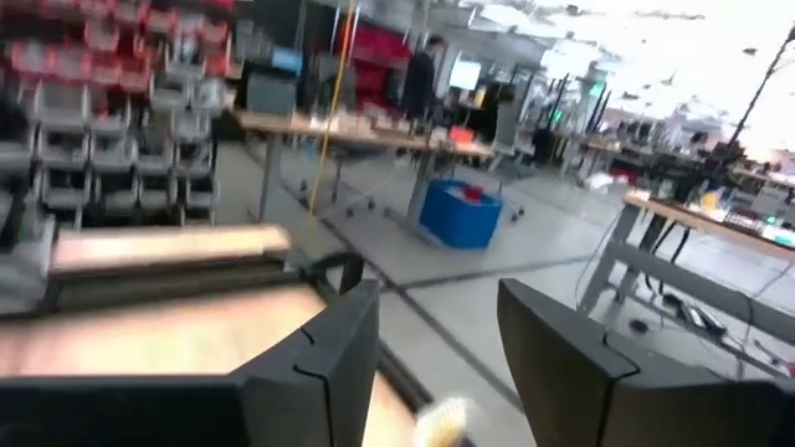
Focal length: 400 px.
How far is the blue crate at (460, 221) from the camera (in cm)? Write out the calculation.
True size: about 57.2 cm
Edge pixels: (425, 203), (495, 226)
Size in pixels = sqrt((495 - 425)^2 + (226 - 203)^2) = 74 px
Distance = focal length * true size / size in pixels = 400 * 57.2 / 74 = 309.2 cm
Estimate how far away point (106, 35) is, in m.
1.56
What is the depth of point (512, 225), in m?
3.96
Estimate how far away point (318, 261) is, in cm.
55.7
